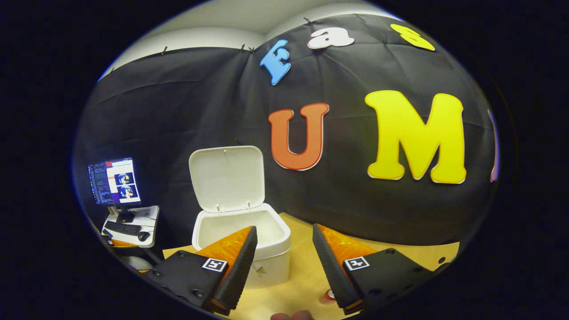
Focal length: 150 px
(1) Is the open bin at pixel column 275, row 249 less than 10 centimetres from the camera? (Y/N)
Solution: N.
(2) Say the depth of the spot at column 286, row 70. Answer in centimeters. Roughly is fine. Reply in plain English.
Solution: Somewhere near 56 centimetres.
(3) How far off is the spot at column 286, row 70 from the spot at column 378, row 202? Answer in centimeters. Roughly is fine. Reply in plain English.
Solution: ~75 centimetres
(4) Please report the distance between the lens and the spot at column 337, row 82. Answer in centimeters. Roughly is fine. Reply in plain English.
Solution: Close to 41 centimetres.
